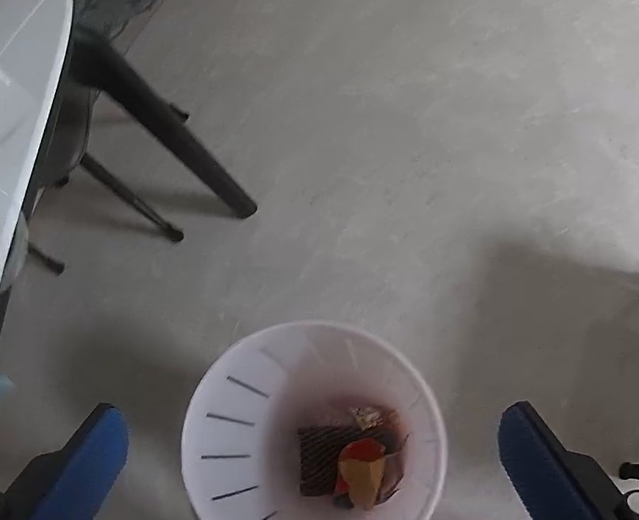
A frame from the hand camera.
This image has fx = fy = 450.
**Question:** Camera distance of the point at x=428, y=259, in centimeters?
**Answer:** about 98.0 cm

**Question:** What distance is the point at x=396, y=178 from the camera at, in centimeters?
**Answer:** about 107.3 cm

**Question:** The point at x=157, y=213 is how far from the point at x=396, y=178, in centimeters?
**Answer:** about 59.4 cm

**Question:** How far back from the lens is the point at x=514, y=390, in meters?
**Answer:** about 0.833 m

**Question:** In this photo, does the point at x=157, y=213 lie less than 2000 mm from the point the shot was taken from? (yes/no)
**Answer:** yes

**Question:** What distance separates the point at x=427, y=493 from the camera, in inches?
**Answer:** about 14.5 in

